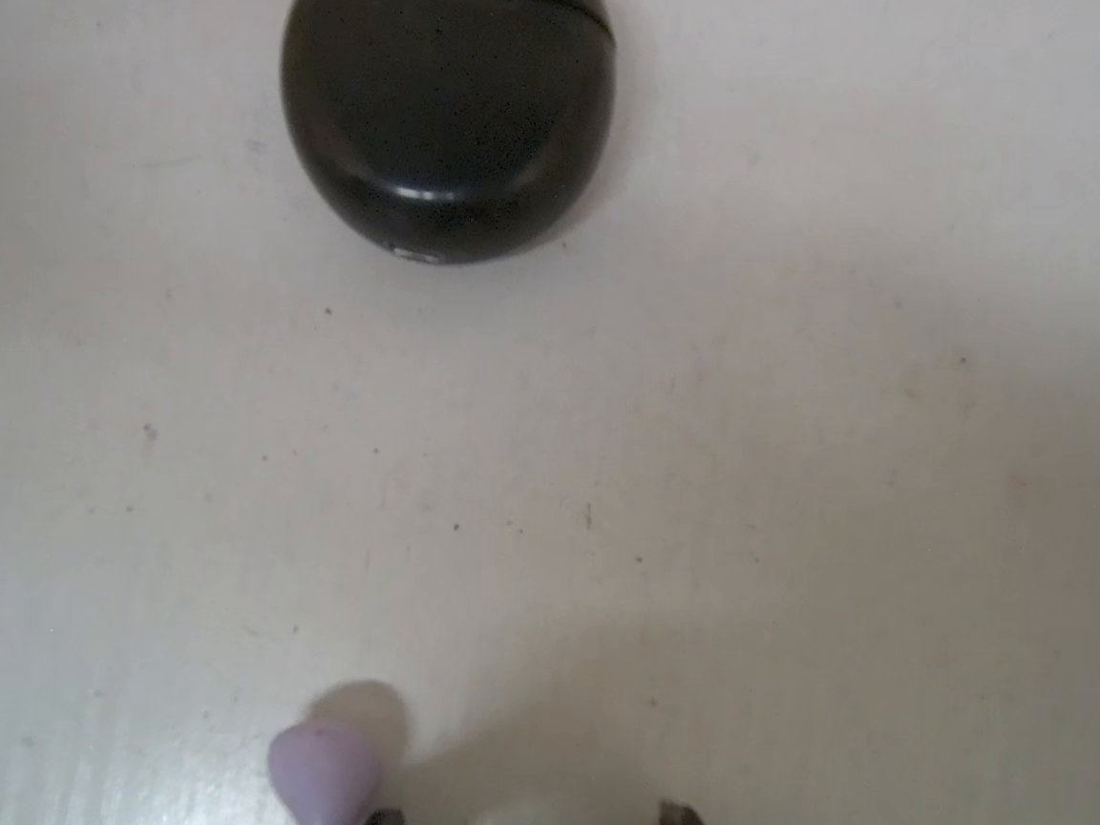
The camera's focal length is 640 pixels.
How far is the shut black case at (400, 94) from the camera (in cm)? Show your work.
Real size ≈ 4.8 cm
Edge pixels: (281, 94), (614, 94)
Size in the image = 614 - 281 = 333 px
Distance from the camera = focal length * real size / size in the image = 640 * 4.8 / 333 = 9.2 cm
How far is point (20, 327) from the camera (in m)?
0.105
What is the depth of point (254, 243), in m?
0.106
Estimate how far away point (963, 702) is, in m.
0.099
